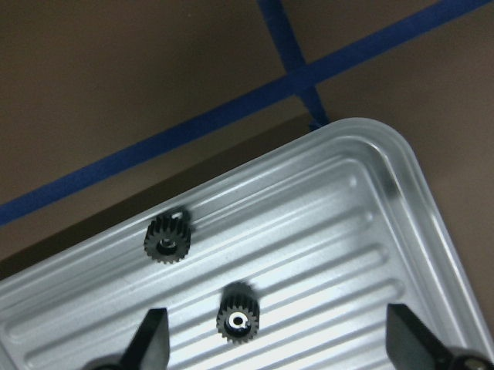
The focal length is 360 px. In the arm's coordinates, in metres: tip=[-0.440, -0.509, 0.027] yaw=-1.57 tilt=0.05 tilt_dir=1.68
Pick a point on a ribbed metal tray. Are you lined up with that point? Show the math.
Ribbed metal tray: at (326, 223)
Spot straight below the gripper: (273, 287)
Error right in the image ≈ 0.027 m
Error up in the image ≈ 0.035 m
Image right, in the arm's axes = (cos(yaw), sin(yaw)) = (cos(-1.57), sin(-1.57)) = (0.001, -1.000)
Image up, in the arm's axes = (-sin(yaw), cos(yaw)) = (1.000, 0.001)
Move = error right × image right + error up × image up = 0.027 × (0.001, -1.000) + 0.035 × (1.000, 0.001) = (0.035, -0.027) m
Goal = tip + move = (-0.440, -0.509) + (0.035, -0.027) = (-0.405, -0.536) m
Distance to move = √(0.035² + (-0.027)²) = 0.044 m
Lined up (within 0.02 m)? 0.044 ≥ 0.02, so no
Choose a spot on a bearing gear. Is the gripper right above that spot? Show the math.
Bearing gear: at (167, 242)
Spot straight below the gripper: (273, 287)
Error right in the image ≈ -0.052 m
Error up in the image ≈ 0.028 m
Image right, in the arm's axes = (cos(yaw), sin(yaw)) = (cos(-1.57), sin(-1.57)) = (0.001, -1.000)
Image up, in the arm's axes = (-sin(yaw), cos(yaw)) = (1.000, 0.001)
Move = error right × image right + error up × image up = -0.052 × (0.001, -1.000) + 0.028 × (1.000, 0.001) = (0.028, 0.052) m
Goal = tip + move = (-0.440, -0.509) + (0.028, 0.052) = (-0.412, -0.457) m
Distance to move = √(0.028² + 0.052²) = 0.059 m
Lined up (within 0.02 m)? 0.059 ≥ 0.02, so no
